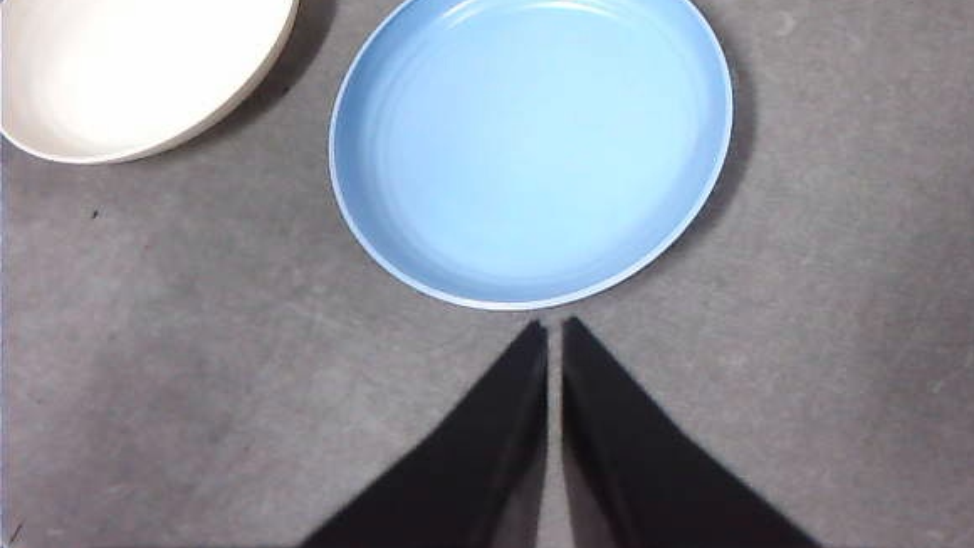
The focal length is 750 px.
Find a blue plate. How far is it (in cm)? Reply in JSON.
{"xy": [531, 126], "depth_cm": 39.1}
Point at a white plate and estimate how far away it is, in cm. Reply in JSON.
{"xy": [145, 17], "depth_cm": 45.5}
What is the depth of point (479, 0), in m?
0.422
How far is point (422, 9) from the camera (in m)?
0.415
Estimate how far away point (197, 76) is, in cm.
43.6
